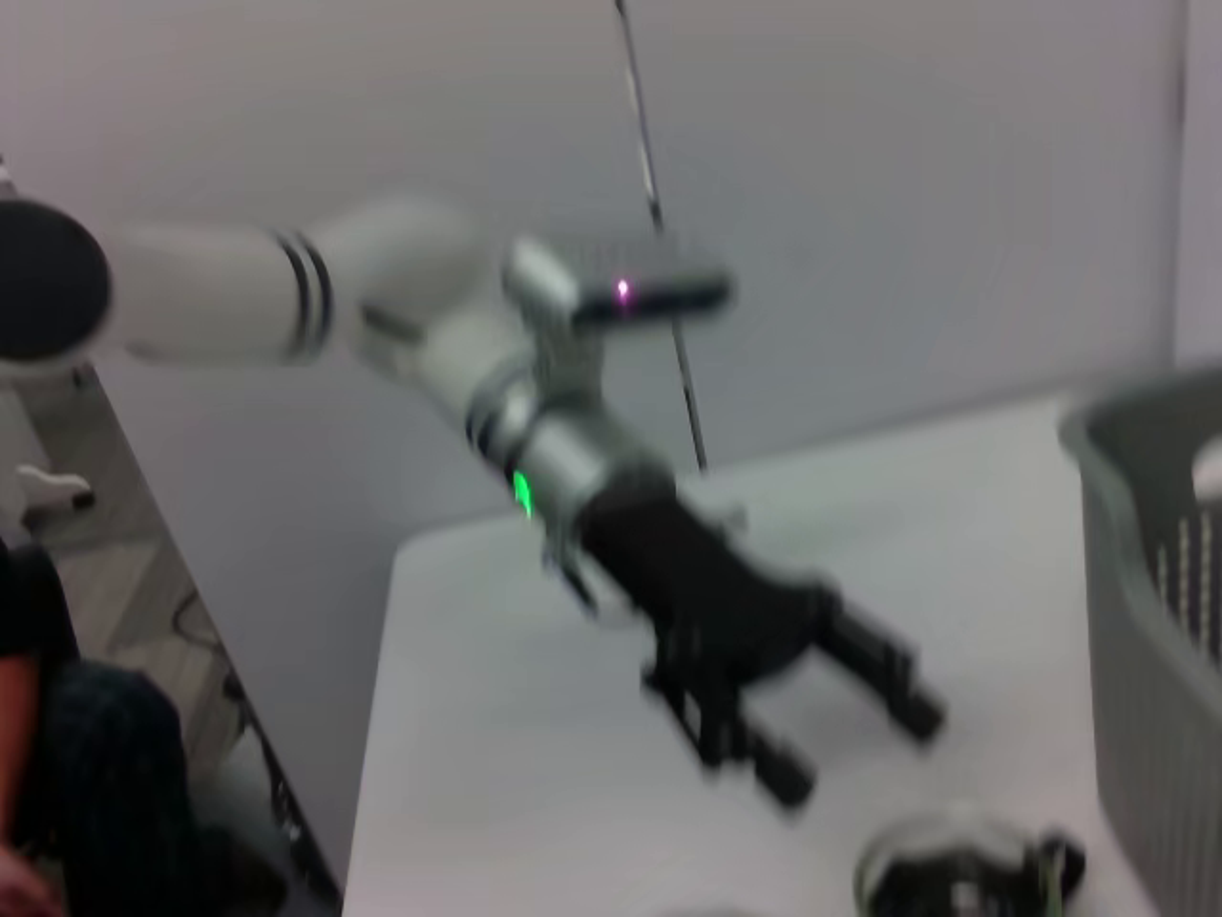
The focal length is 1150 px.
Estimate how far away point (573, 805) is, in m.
0.572
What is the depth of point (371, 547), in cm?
85.8
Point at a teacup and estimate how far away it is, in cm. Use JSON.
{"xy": [967, 872], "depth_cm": 45.1}
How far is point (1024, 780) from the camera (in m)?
0.523
